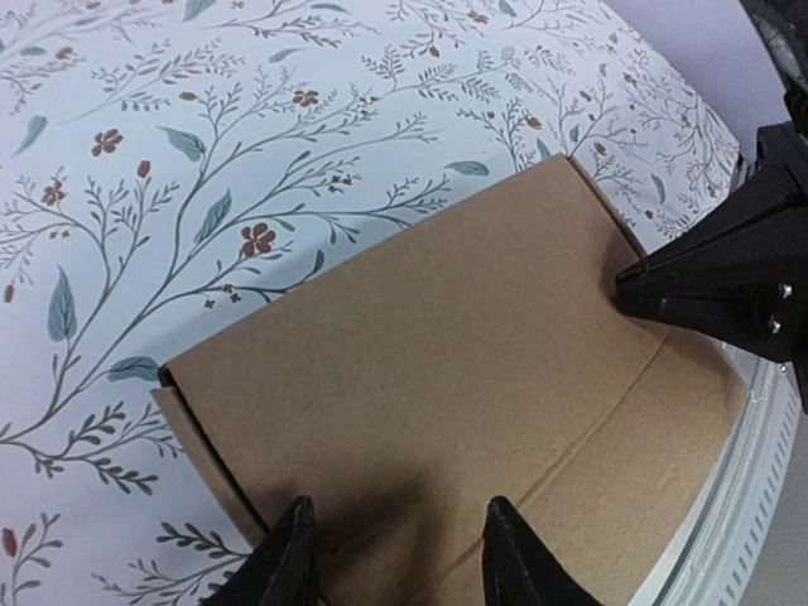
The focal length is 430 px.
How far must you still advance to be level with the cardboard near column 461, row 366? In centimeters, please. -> 4.1 cm
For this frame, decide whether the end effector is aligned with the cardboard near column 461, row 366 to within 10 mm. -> no
